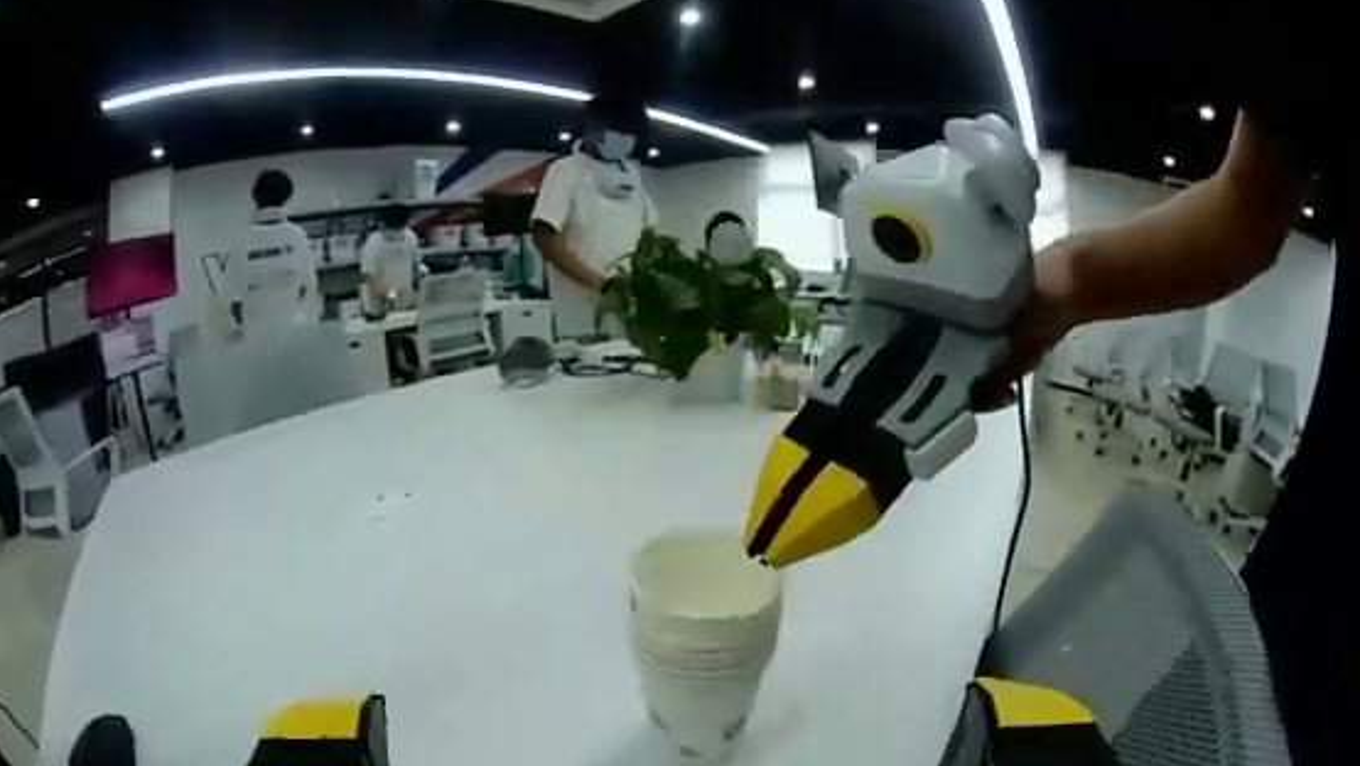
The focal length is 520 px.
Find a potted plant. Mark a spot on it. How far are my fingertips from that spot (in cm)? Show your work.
Where the fingertips would meet: at (661, 652), depth ≈ 12.4 cm
Potted plant: at (698, 295), depth ≈ 82.5 cm
Forward = object depth - fingertip depth = 82.5 - 12.4 = 70.1 cm
Right of the fingertips ≈ 4.6 cm
Down from the fingertips ≈ -30.7 cm
Straight-line distance = √(forward² + right² + down²) = √(70.1² + 4.6² + (-30.7)²) = 76.7 cm
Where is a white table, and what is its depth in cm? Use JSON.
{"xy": [367, 578], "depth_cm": 41.6}
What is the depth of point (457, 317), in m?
3.040
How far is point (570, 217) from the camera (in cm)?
153.3
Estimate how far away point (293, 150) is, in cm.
354.3
